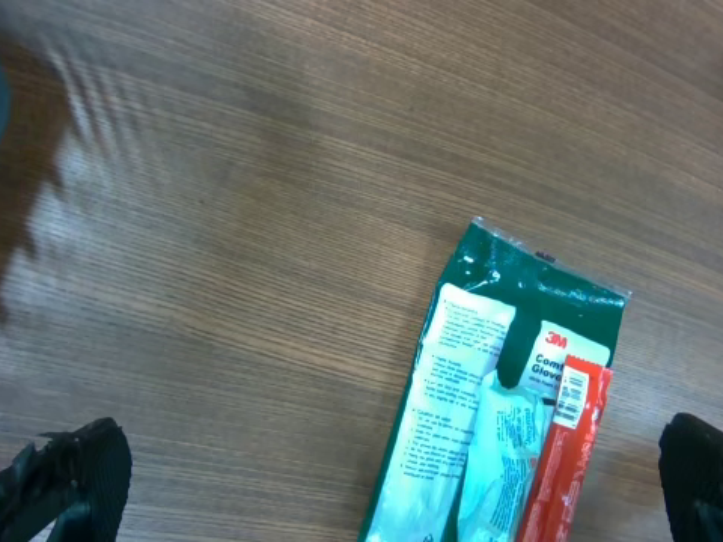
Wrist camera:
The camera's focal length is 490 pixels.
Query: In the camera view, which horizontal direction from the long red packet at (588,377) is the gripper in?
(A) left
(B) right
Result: A
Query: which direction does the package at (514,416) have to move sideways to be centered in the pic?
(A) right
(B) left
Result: B
